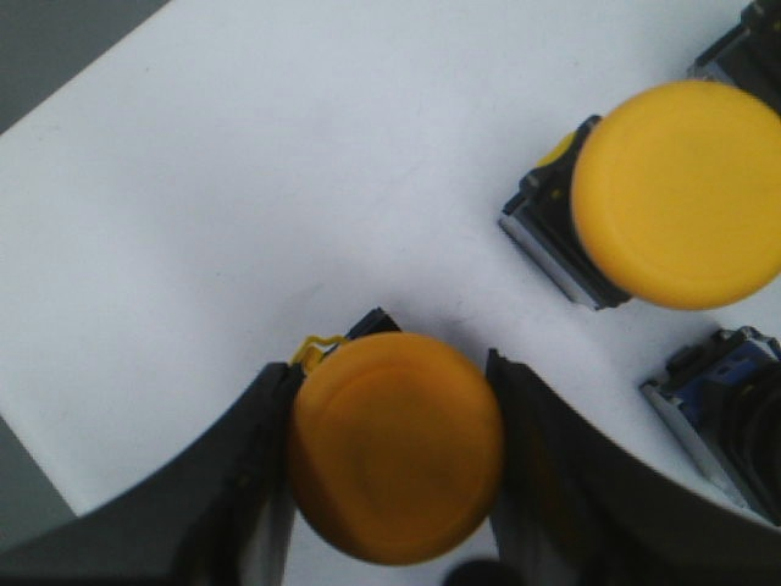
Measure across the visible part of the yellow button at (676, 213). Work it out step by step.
Physical size ≈ 3.7 cm
Edge pixels: (676, 82), (676, 307)
Apparent size = 307 − 82 = 225 px
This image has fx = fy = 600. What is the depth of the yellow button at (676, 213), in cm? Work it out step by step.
Depth = focal length × physical size ÷ apparent size = 600 × 3.7 ÷ 225 = 9.9 cm
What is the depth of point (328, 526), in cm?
10.0
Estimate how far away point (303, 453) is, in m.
0.101
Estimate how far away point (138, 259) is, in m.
0.176
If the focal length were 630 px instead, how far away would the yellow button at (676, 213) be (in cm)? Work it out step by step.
Depth = focal length × physical size ÷ apparent size = 630 × 3.7 ÷ 225 = 10.4 cm
